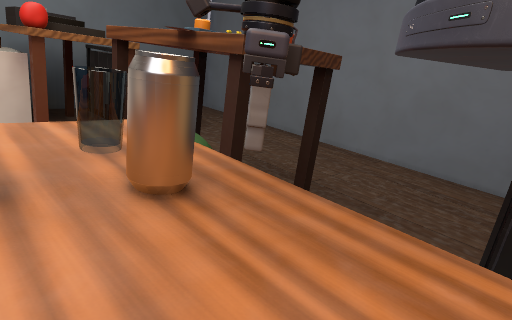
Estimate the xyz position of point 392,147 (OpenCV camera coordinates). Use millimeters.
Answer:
(1223, -112, 2881)

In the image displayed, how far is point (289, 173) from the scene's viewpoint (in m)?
2.241

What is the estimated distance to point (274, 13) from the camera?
35.8 cm

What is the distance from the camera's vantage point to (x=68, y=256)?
0.674 feet

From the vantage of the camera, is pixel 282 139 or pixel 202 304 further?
pixel 282 139

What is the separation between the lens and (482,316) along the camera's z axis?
0.669 ft

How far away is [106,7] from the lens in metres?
3.256

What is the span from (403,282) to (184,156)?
20.9cm

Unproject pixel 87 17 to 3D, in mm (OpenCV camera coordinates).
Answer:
(-1656, -1401, 3161)

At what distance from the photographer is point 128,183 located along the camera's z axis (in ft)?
1.069

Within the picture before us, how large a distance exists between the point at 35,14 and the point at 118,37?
708 millimetres

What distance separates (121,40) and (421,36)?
4.869ft

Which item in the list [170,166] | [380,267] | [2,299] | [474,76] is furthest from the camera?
[474,76]

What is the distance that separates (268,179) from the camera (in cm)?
39.3

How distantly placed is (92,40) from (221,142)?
4.114ft

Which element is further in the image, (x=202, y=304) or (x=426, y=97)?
(x=426, y=97)

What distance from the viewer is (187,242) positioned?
0.239 meters

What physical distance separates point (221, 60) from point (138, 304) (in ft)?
14.342

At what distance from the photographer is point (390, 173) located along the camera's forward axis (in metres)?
2.586

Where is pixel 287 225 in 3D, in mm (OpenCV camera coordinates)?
(28, 58, 285)

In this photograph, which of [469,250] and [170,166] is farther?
[469,250]

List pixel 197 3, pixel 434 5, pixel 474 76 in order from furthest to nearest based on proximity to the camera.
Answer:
pixel 474 76, pixel 434 5, pixel 197 3

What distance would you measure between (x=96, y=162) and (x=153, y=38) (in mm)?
1102
